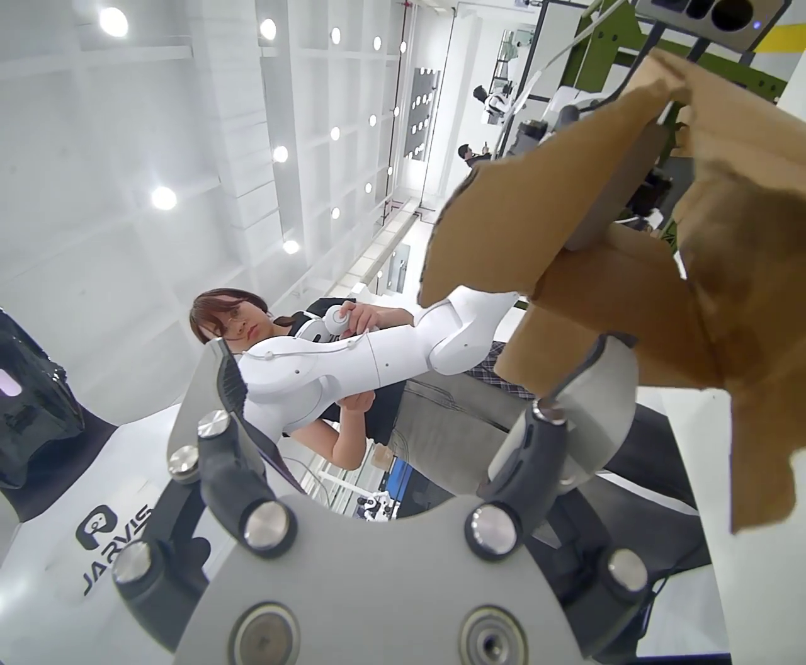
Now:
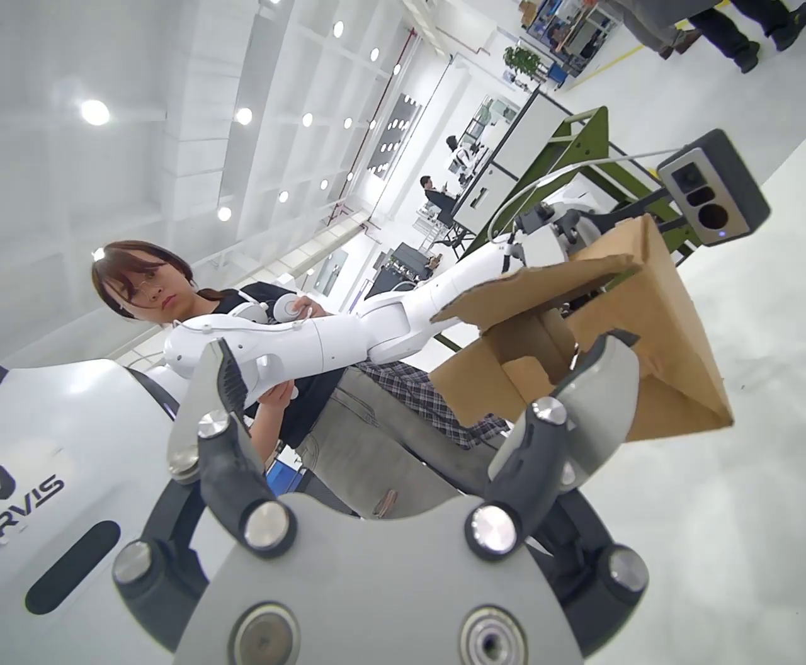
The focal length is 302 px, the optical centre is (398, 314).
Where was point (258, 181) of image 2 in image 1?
[310, 207]
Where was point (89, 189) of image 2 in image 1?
[182, 262]
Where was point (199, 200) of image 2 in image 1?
[268, 242]
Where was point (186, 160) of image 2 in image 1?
[247, 211]
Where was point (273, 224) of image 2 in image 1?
[335, 241]
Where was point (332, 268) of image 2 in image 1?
[399, 264]
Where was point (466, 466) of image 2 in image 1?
hidden
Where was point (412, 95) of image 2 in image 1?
[427, 65]
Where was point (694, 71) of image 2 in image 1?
out of view
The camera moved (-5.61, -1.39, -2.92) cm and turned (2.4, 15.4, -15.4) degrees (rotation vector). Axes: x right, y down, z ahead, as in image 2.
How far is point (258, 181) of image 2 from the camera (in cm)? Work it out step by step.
Same point in image 1: (310, 207)
Lens distortion: small
Corrected for the turn = (310, 207) rotated by (-2.4, -15.4, 15.4) degrees = (250, 177)
Parallax in x = 250 − 258 = -8 px, too small to triangulate
Depth ≈ 445.9 cm
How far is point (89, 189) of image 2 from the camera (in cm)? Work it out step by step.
Same point in image 1: (182, 262)
Lens distortion: too large to triangulate
Depth ≈ 286.2 cm
